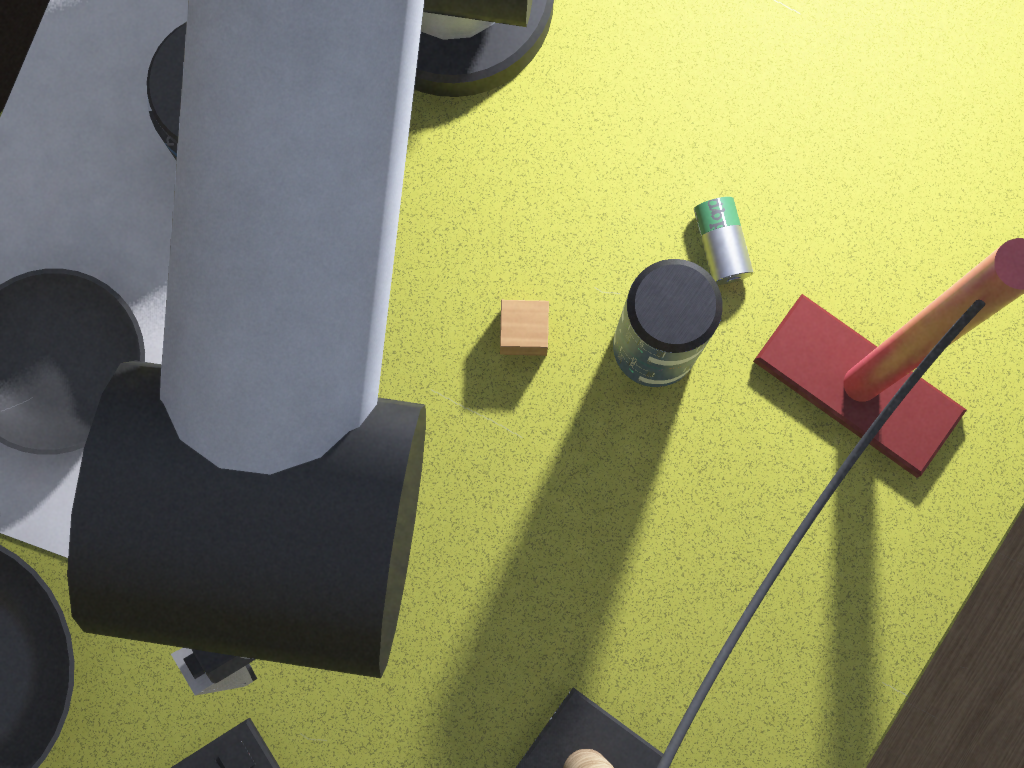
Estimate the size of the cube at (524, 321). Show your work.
Physical size ≈ 3.3 cm
Edge pixels: (523, 354), (525, 300)
Apparent size = sqrt((525 - 523)^2 + (354 - 300)^2) = 54 px
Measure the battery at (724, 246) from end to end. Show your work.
Physical size ≈ 5.3 cm
Edge pixels: (712, 199), (734, 281)
Apparent size = sqrt((734 - 712)^2 + (281 - 199)^2) = 85 px
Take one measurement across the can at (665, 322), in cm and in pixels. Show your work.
Physical size ≈ 5.1 cm
Edge pixels: (626, 299), (705, 346)
Apparent size = sqrt((705 - 626)^2 + (346 - 299)^2) = 92 px
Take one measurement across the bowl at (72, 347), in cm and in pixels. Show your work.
Physical size ≈ 11.0 cm
Edge pixels: (72, 270), (72, 450)
Apparent size = 450 - 270 = 180 px
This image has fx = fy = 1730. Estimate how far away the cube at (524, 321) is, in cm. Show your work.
Distance from the camera = focal length * physical size / apparent size = 1730 * 3.3 / 54 = 105.7 cm
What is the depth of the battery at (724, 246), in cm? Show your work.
Distance from the camera = focal length * physical size / apparent size = 1730 * 5.3 / 85 = 107.9 cm
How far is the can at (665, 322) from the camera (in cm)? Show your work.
Distance from the camera = focal length * physical size / apparent size = 1730 * 5.1 / 92 = 95.9 cm
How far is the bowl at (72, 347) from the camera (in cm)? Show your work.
Distance from the camera = focal length * physical size / apparent size = 1730 * 11.0 / 180 = 105.7 cm
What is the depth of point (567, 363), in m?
1.085
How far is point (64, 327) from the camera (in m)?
1.081
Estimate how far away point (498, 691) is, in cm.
105.4
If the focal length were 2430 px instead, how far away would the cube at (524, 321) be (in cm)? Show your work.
Distance from the camera = focal length * physical size / apparent size = 2430 * 3.3 / 54 = 148.5 cm
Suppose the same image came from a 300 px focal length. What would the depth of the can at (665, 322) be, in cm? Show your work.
Distance from the camera = focal length * physical size / apparent size = 300 * 5.1 / 92 = 16.6 cm
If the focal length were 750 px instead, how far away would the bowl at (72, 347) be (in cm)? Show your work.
Distance from the camera = focal length * physical size / apparent size = 750 * 11.0 / 180 = 45.8 cm
